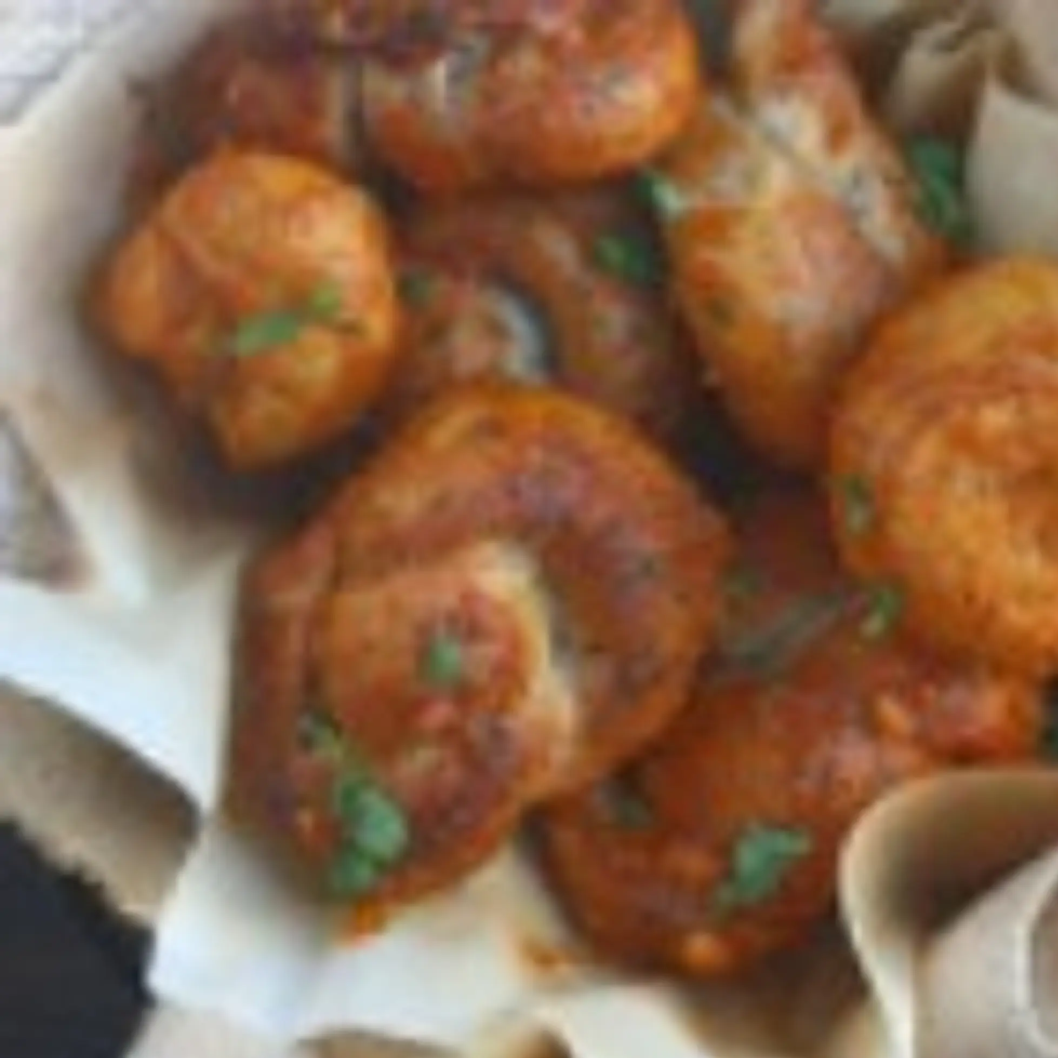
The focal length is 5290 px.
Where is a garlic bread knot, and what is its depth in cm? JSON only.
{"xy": [467, 638], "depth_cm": 77.5}
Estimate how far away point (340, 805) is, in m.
0.785
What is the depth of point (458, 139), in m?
0.789
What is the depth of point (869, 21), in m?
0.825
